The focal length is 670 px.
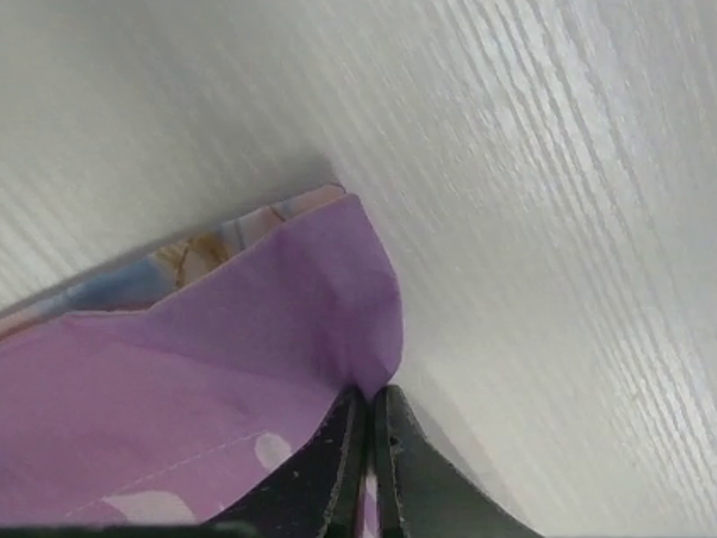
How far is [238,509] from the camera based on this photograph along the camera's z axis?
80mm

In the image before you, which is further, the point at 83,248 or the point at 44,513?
the point at 44,513

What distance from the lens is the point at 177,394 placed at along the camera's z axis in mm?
151

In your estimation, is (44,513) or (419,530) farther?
(44,513)

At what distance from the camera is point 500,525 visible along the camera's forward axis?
0.245 ft

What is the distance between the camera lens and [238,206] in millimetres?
138

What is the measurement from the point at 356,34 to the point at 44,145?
63mm

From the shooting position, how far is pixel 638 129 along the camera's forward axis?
13.7cm

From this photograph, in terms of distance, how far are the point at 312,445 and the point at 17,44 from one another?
0.088m

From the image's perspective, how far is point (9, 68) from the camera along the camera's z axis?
0.124m

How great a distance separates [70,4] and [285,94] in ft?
0.130

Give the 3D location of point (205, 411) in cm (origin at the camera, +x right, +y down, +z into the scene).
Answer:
(-3.5, 3.3, 15.3)

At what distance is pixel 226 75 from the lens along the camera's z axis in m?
0.126

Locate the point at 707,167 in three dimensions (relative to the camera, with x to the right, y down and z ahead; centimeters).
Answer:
(7.6, -2.2, 14.2)

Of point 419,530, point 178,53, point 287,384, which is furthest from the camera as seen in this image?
point 287,384

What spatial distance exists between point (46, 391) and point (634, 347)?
14.0cm

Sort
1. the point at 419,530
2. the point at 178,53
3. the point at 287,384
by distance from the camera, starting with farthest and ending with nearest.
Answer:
the point at 287,384 → the point at 178,53 → the point at 419,530

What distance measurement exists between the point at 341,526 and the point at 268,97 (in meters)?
0.083

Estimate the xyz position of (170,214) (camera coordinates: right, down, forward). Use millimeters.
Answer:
(-38, -11, 138)

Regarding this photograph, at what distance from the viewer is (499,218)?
144 millimetres

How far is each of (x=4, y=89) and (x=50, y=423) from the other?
0.242ft

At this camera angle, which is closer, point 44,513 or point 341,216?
point 341,216

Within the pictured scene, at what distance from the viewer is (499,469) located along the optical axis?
17.7 cm
